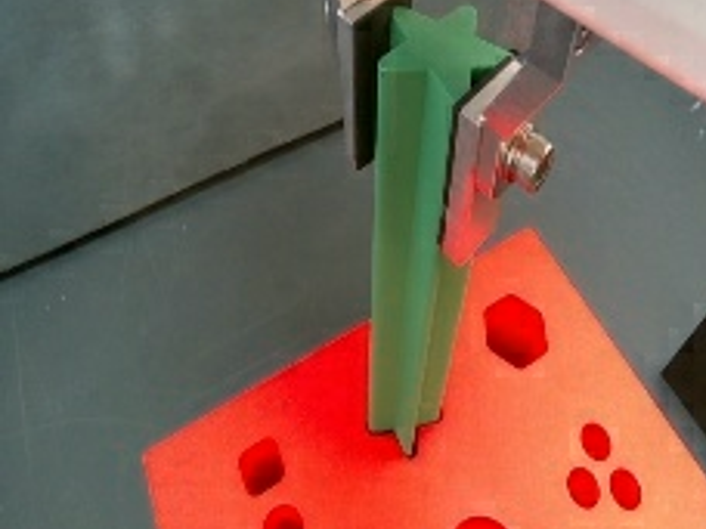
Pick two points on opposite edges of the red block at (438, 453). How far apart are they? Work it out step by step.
Physical span ≈ 25.4 cm
Edge pixels: (150, 453), (685, 453)
Span in the image = 685 − 150 = 535 px
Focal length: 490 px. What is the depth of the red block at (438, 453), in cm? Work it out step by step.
Depth = focal length × physical span / span in the image = 490 × 25.4 / 535 = 23.3 cm
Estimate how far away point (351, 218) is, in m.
0.359
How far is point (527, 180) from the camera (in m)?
0.108
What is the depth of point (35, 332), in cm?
30.5
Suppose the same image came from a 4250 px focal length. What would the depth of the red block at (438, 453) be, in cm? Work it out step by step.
Depth = focal length × physical span / span in the image = 4250 × 25.4 / 535 = 201.8 cm
